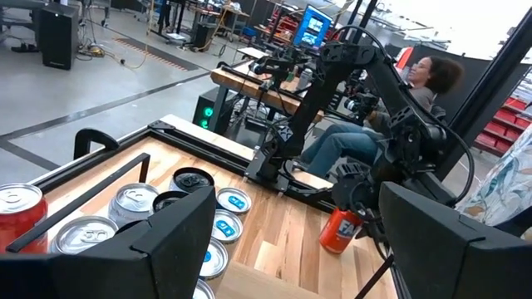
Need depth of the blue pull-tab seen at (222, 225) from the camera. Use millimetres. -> approx. 331 mm
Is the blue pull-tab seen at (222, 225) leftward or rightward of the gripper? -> left
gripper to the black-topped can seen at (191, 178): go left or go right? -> left
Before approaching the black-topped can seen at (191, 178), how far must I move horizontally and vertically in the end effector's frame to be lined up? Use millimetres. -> left: 111 mm / down: 100 mm
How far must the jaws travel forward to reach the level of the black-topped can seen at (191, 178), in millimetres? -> approx. 226 mm
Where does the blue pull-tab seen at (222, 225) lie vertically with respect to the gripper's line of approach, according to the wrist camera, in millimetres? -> down: 143 mm
